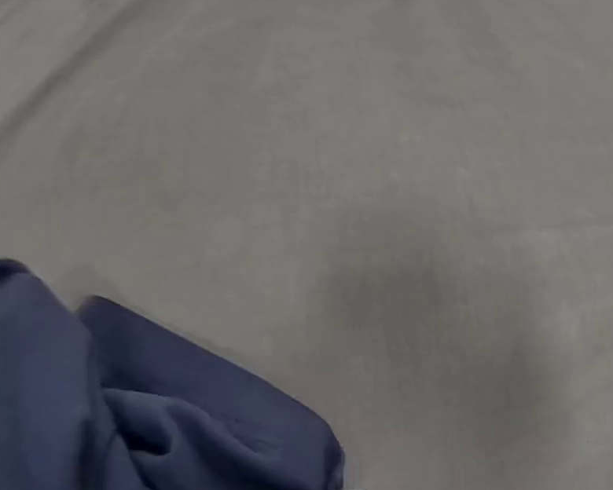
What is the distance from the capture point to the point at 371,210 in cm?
17.3

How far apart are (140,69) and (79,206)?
10.7 centimetres

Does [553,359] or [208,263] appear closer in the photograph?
[553,359]

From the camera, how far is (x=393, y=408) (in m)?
0.13

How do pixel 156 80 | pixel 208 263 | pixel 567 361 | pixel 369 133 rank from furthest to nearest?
pixel 156 80
pixel 369 133
pixel 208 263
pixel 567 361

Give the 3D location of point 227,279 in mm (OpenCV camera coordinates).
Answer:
(-29, 12, 159)

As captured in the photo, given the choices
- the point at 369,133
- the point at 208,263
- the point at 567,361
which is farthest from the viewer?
the point at 369,133

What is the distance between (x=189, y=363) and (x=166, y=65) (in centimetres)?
18.7

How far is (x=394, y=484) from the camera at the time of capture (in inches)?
4.59

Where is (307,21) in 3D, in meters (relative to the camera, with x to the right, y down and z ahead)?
(-0.001, -0.143, 0.266)

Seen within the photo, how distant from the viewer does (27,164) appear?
0.21 meters

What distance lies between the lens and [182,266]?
164mm

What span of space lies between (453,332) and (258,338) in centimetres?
6.6

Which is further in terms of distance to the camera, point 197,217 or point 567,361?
point 197,217

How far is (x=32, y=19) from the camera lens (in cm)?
34.1

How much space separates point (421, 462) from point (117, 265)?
5.19 inches

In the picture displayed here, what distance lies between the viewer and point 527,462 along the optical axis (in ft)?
0.38

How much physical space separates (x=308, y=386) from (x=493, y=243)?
0.09 m

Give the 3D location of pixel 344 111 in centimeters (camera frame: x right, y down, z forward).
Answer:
(1.7, -6.4, 20.8)

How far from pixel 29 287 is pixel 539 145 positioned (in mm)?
223

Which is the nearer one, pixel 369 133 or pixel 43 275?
pixel 43 275

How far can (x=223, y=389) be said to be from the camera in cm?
12.9

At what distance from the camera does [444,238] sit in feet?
0.54
